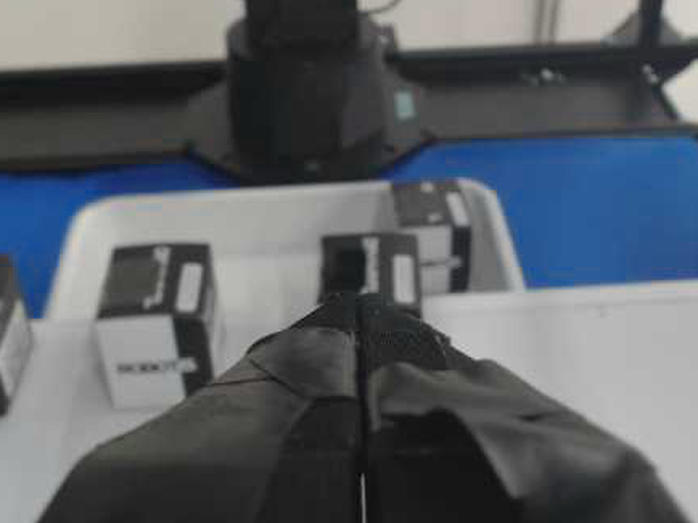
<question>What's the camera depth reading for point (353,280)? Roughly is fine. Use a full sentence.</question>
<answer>Relative to the camera, point (353,280) sits at a depth of 45 cm.</answer>
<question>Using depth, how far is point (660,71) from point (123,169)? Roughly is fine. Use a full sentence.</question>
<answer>As the crow flies, point (660,71) to point (123,169) is 49 cm.</answer>
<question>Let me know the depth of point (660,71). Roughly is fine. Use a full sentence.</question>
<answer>The camera depth at point (660,71) is 94 cm.</answer>
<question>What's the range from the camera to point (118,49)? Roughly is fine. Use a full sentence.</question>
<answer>As far as I can tell, point (118,49) is 159 cm from the camera.</answer>
